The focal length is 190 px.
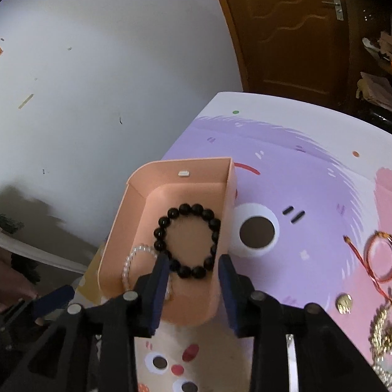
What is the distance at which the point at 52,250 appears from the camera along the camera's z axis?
0.617 m

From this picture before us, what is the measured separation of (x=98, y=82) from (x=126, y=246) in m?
0.668

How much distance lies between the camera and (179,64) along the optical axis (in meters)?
0.823

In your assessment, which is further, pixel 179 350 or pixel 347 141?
pixel 347 141

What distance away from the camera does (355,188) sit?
19.0 centimetres

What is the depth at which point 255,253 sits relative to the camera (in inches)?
7.52

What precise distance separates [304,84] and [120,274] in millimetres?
1581

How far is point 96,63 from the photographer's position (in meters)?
0.513

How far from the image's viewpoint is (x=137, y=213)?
0.251 m

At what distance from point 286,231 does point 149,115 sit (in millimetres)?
826

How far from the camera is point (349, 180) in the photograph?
198mm

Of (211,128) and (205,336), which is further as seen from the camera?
(211,128)

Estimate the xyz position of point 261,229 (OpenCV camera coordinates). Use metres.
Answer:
(0.074, 0.037, 0.204)

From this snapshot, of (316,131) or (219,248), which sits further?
(316,131)

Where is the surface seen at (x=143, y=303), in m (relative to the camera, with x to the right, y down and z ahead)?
(-0.023, 0.046, 0.071)

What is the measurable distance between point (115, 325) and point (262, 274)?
0.161 m

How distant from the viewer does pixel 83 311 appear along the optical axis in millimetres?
60
